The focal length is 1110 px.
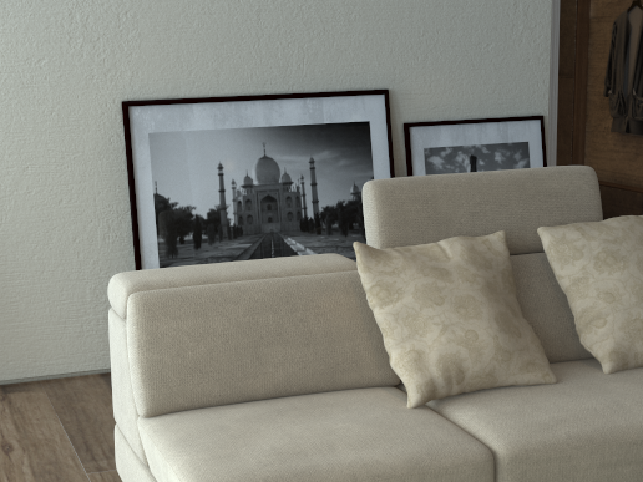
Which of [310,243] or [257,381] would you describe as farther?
[310,243]

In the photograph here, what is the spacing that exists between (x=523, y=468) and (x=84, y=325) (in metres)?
2.32

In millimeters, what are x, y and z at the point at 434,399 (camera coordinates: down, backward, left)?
(432, -3042, -305)

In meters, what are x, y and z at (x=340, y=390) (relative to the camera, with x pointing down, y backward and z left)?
(0.43, -3.15, -0.05)

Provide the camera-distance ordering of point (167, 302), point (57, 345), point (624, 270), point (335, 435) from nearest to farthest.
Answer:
1. point (335, 435)
2. point (167, 302)
3. point (624, 270)
4. point (57, 345)

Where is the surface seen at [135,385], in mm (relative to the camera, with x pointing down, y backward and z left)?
(394, -2974, 508)

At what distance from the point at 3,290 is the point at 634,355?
2.45 metres

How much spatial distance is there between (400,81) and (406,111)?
0.13m

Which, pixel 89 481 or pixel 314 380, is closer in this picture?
pixel 314 380

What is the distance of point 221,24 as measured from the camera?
456 centimetres

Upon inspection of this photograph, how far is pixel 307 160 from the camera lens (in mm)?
4733

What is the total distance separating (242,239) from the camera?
4.63m

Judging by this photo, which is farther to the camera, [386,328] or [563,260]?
[563,260]

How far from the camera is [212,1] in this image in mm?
4530

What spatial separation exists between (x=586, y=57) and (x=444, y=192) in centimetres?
502

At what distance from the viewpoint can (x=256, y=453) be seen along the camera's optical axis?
266 centimetres

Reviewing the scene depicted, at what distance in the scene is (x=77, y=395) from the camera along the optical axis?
432 cm

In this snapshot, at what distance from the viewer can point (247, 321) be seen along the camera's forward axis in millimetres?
3077

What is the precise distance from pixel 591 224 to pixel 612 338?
1.22 ft

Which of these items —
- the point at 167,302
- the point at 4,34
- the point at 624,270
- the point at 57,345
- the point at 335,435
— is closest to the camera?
the point at 335,435

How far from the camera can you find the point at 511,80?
202 inches

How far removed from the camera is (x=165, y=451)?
8.95 ft

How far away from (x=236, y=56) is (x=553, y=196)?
1.64m
